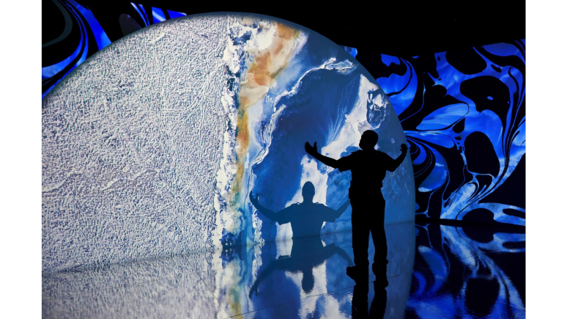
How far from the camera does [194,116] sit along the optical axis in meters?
3.33

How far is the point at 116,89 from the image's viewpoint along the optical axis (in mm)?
2992

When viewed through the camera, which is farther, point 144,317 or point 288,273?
point 288,273

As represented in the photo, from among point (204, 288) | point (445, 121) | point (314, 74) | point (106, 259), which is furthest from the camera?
point (445, 121)

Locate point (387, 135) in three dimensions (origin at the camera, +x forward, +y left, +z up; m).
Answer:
(4.71, -1.46, 0.34)

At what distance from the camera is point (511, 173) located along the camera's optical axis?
14.2 feet

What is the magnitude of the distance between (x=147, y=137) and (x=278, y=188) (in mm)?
1477

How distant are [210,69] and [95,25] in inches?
41.3

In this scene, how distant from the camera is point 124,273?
110 inches

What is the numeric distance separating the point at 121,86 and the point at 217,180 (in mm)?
1238

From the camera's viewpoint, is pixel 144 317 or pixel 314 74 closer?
pixel 144 317

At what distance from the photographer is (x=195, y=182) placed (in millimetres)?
3342

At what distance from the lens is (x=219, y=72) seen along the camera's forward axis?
11.3 ft

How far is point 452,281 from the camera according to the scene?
2.37 m

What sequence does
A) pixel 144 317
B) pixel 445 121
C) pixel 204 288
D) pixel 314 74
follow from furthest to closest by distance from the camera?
1. pixel 445 121
2. pixel 314 74
3. pixel 204 288
4. pixel 144 317

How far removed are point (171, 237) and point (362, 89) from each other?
2.95 metres

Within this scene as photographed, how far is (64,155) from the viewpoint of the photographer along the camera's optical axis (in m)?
2.79

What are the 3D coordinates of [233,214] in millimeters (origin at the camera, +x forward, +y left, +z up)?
(3533, 525, -575)

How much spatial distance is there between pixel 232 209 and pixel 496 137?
3539 mm

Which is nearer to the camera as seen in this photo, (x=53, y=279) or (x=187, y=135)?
(x=53, y=279)

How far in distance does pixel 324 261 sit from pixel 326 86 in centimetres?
212

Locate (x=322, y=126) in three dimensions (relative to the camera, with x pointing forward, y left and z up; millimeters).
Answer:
(4094, -475, 400)

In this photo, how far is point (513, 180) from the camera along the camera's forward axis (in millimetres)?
4324
